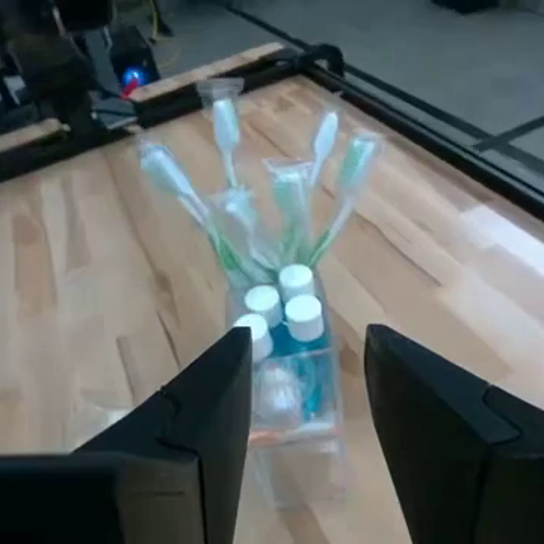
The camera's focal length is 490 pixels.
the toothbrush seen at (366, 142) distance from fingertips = 8.1 in.
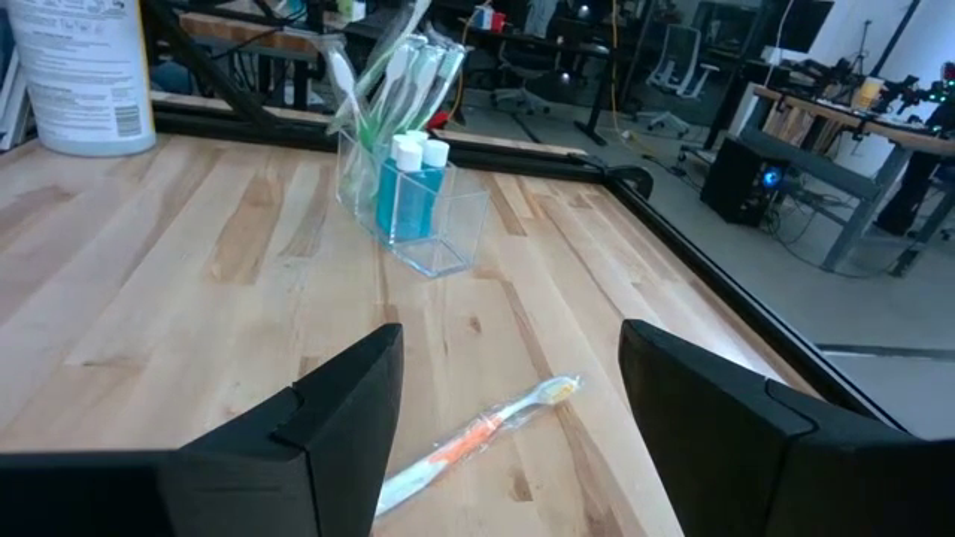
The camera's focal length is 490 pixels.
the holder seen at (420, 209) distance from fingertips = 14.5 in.
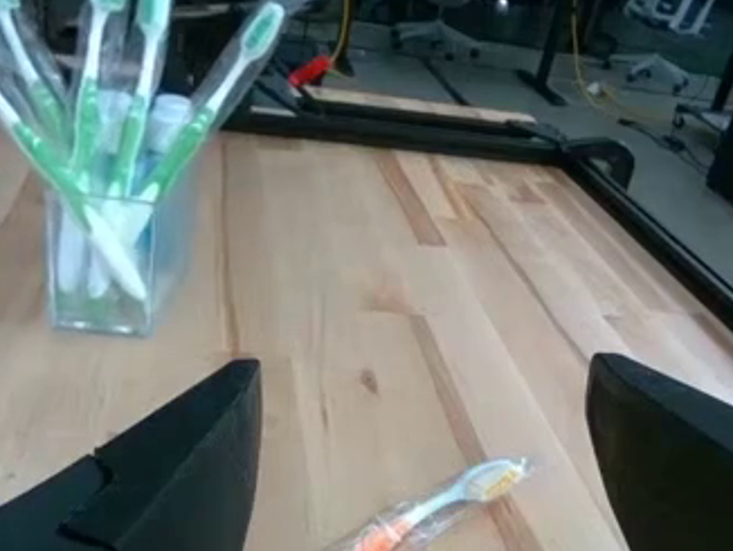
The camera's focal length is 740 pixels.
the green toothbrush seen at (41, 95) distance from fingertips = 10.3 in.
